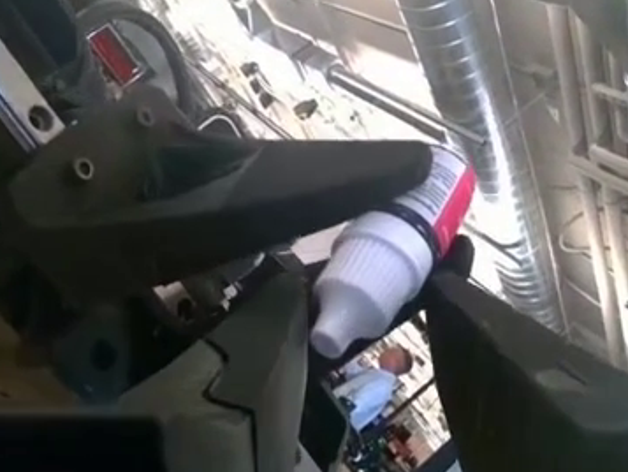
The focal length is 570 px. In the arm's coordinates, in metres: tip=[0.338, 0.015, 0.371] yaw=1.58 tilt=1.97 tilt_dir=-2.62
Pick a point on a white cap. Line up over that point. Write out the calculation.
White cap: pixel (372, 279)
Where the gripper would land: (368, 304)
Gap right in the picture ≈ -0.002 m
Gap up in the picture ≈ -0.008 m (as if seen from straight overhead; perspective puts the point's pixel above the landing spot)
Picture right, in the arm's axes = (cos(yaw), sin(yaw)) = (cos(1.58), sin(1.58)) = (-0.009, 1.000)
Picture up, in the arm's axes = (-sin(yaw), cos(yaw)) = (-1.000, -0.009)
Move = gap right × picture right + gap up × picture up = -0.002 × (-0.009, 1.000) + (-0.008) × (-1.000, -0.009) = (0.008, -0.002) m
Goal = tip + move = (0.338, 0.015) + (0.008, -0.002) = (0.346, 0.013) m
Length of the move = √(0.008² + (-0.002)²) = 0.008 m
Lined up before moving (within 0.02 m)? 0.008 < 0.02, so yes
